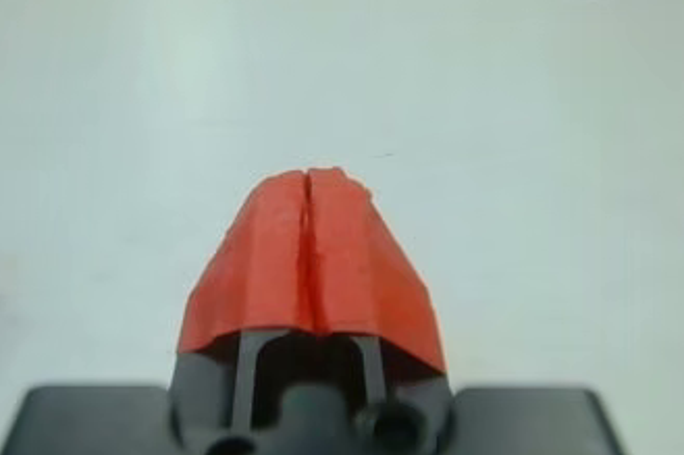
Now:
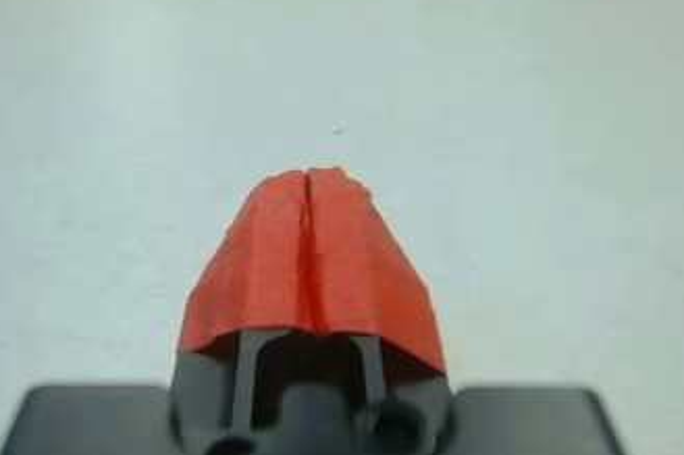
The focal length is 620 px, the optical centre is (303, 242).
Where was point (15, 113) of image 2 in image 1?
[85, 131]
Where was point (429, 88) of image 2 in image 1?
[482, 111]
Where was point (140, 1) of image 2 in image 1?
[201, 23]
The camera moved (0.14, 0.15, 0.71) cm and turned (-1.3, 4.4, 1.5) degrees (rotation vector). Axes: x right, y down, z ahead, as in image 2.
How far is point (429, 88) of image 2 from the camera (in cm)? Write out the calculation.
Match in image 1: (482, 111)
Lens distortion: small
Without the rotation = (482, 111) rotated by (1.3, -4.4, -1.5) degrees = (429, 95)
Parallax in y = 95 − 88 = 7 px, too small to triangulate
Depth ≈ 31.4 cm
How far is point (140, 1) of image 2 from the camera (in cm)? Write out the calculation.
Match in image 1: (201, 23)
Lens distortion: small
Without the rotation = (201, 23) rotated by (1.3, -4.4, -1.5) degrees = (144, 7)
Parallax in y = 7 − 1 = 6 px, too small to triangulate
Depth ≈ 40.8 cm
